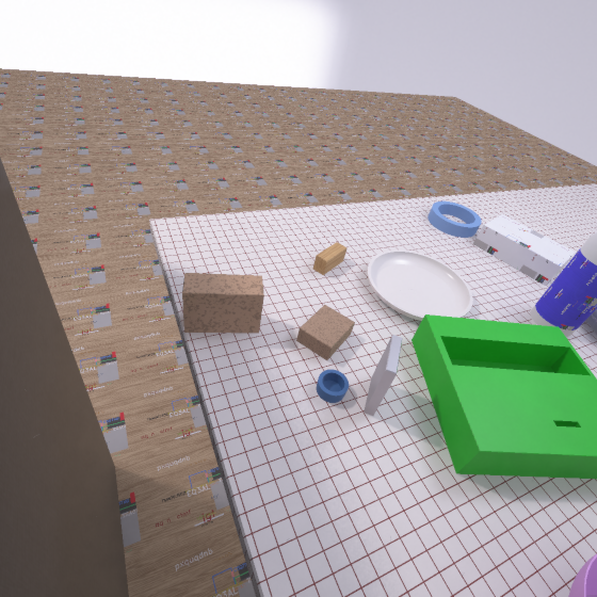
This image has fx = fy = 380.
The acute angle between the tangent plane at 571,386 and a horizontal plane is 0°.
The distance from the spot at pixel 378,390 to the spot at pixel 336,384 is 6.4 cm.
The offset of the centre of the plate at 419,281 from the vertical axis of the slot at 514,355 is 17.6 cm.
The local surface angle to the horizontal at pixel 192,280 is 0°.
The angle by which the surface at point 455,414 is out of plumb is 0°.
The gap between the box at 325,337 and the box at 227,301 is 4.8 cm.
